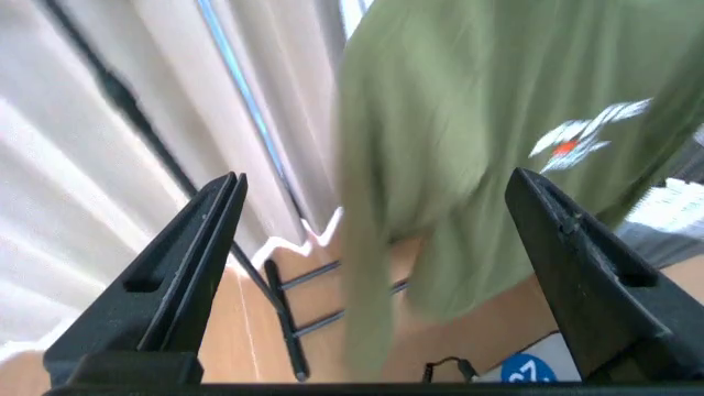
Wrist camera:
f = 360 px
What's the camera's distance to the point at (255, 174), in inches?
The point at (255, 174) sits about 39.6 inches away.
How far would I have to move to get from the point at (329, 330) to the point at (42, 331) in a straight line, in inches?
About 36.8 inches.
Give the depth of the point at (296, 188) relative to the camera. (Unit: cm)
The depth is 108.8 centimeters.
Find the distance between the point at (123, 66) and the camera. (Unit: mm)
Estimated at 700 millimeters.
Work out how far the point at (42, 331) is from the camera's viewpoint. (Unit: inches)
Approximately 45.3 inches.
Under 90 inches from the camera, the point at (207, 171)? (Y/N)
Y.
